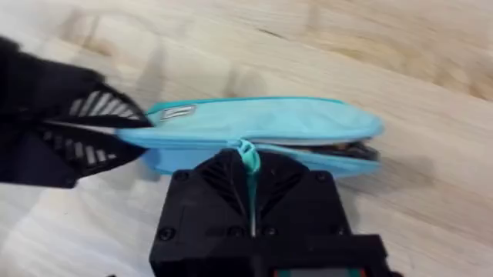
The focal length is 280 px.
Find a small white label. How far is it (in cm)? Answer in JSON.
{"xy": [180, 111], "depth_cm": 26.4}
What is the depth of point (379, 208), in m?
0.284
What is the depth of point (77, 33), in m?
0.352
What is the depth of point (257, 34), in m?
0.323
